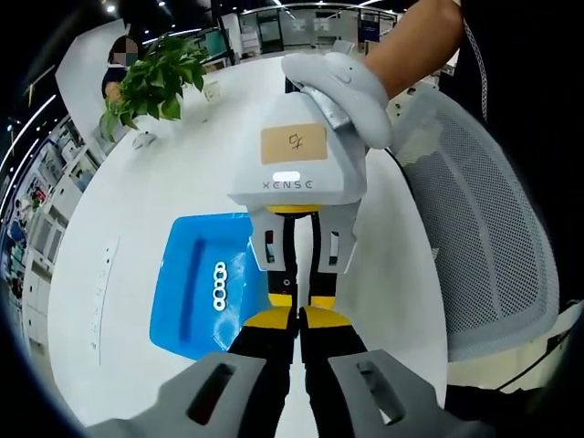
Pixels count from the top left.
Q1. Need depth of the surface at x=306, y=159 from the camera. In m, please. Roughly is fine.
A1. That's 0.07 metres.

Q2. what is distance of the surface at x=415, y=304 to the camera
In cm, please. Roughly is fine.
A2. 19 centimetres, roughly.

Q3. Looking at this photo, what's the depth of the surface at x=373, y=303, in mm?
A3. Somewhere near 195 millimetres.

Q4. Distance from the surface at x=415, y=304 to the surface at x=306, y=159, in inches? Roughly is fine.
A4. Straight line: 9 inches.

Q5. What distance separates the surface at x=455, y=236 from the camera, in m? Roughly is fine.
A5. I'd say 0.22 metres.

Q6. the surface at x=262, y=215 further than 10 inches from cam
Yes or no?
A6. No

